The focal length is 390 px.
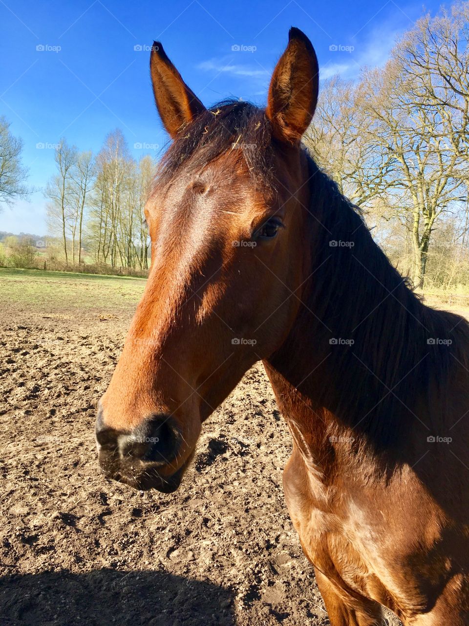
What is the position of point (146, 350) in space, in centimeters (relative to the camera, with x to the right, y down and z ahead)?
(-32, 14, 141)

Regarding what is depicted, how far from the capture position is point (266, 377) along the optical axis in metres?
8.21

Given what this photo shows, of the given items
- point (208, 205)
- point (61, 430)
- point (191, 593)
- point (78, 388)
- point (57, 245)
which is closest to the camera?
point (208, 205)

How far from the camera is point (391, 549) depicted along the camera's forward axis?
70.5 inches

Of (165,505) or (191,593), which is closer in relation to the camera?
(191,593)

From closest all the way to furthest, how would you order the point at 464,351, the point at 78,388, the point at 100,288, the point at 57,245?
the point at 464,351, the point at 78,388, the point at 100,288, the point at 57,245

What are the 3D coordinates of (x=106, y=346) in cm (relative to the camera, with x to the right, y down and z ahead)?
(-297, 79, 896)

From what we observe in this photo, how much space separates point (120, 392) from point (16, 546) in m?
2.97

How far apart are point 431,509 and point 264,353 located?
1.07 metres

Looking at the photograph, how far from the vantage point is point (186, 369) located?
1.45 meters

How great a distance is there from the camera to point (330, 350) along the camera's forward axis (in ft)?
6.41

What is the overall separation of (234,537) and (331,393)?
93.6 inches

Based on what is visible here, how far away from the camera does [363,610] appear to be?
2.36m

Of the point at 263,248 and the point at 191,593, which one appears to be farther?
the point at 191,593

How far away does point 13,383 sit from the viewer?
658cm

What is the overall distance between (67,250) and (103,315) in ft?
113

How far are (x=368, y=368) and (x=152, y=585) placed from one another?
2.53m

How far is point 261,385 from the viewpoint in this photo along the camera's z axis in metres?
7.64

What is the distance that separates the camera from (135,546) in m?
3.42

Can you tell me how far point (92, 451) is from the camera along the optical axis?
489 cm

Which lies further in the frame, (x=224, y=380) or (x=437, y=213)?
(x=437, y=213)

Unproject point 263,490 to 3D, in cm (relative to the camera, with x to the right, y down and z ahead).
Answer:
(32, 199, 432)

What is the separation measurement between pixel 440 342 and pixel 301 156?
4.16ft
